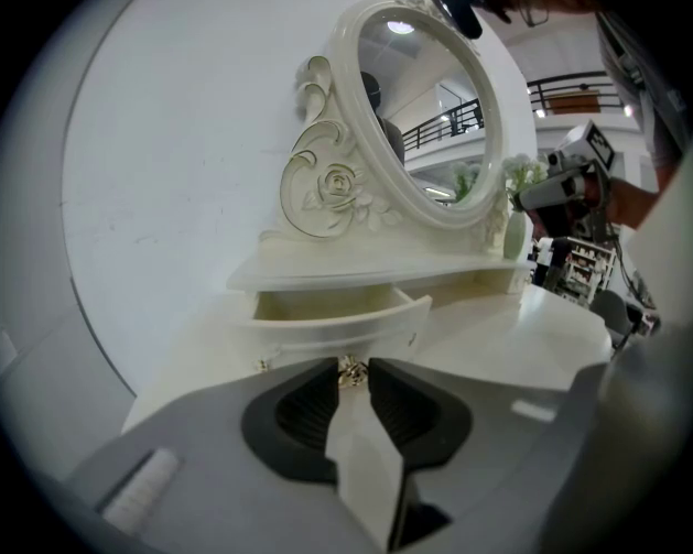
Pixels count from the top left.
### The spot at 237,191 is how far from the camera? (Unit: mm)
about 211 millimetres

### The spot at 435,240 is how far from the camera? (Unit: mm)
about 333 millimetres

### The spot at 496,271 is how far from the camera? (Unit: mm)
about 379 millimetres

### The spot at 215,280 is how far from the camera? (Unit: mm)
about 245 millimetres

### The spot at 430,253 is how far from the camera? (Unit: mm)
about 333 millimetres

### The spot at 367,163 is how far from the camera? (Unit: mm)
about 230 millimetres

